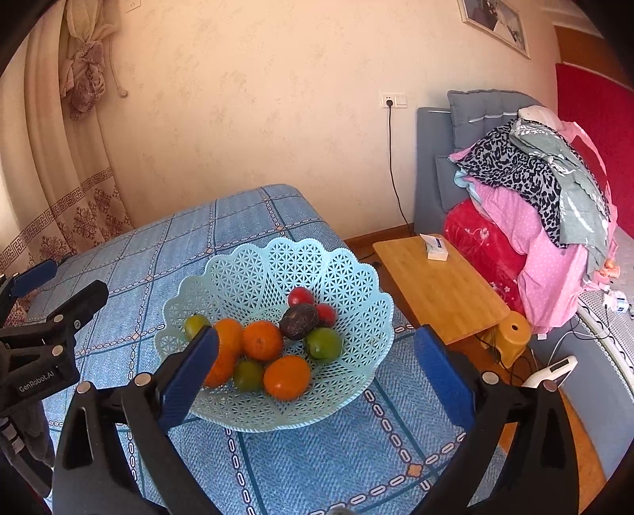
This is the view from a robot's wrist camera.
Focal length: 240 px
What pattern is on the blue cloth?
It has a grid of lines, some of which look like chains.
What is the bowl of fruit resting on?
A blue patterned cloth
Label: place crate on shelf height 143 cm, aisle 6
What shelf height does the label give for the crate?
The label gives a shelf height of 143 cm.
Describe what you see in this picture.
A pale blue openwork bowl of fruit sits on a blue cloth in front of black gripper jaws, with a small wooden table and a pile of clothes in the room behind.
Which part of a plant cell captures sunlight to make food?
The chloroplast
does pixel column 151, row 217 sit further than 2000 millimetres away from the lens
no
